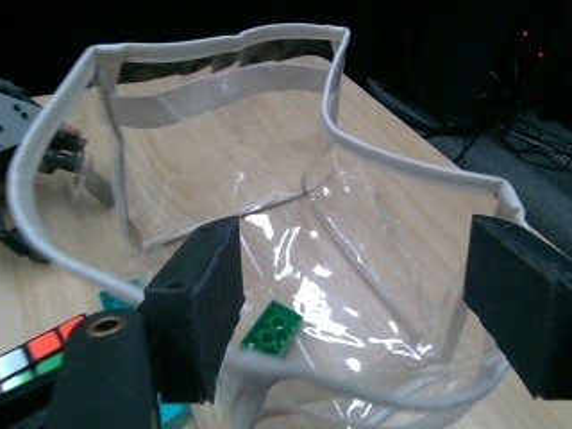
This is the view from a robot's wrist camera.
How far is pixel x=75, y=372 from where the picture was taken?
about 2.3 inches
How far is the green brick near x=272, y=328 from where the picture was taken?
about 12.6 inches
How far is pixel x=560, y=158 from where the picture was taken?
about 66.0 inches
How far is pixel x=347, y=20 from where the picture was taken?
about 61.5 inches
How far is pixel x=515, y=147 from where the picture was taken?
about 67.0 inches
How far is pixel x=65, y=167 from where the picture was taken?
about 15.7 inches
